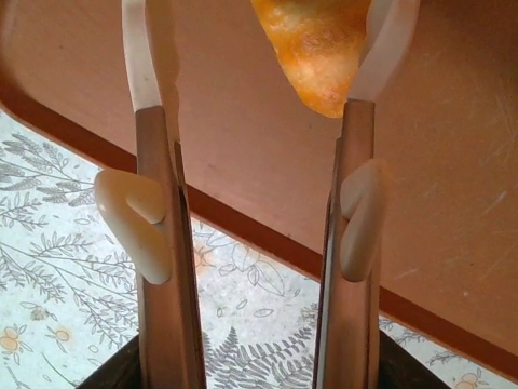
<question>In gripper coordinates, how is the croissant seen at x=313, y=13 offset from the fingertips (cm)? Roughly is fine. Write numbers in words.</question>
<answer>two centimetres to the right, seven centimetres up, seven centimetres forward</answer>
<question>Moving forward 8 centimetres along where it's aimed, does the hand stay short of the brown tray seen at x=507, y=250? Write 1 for yes and 0 for no.</question>
<answer>1</answer>
<question>how far is the brown tray seen at x=507, y=250 off the gripper centerline, left or right (cm)? Roughly is fine. Write numbers in words.</question>
<answer>thirteen centimetres to the right</answer>
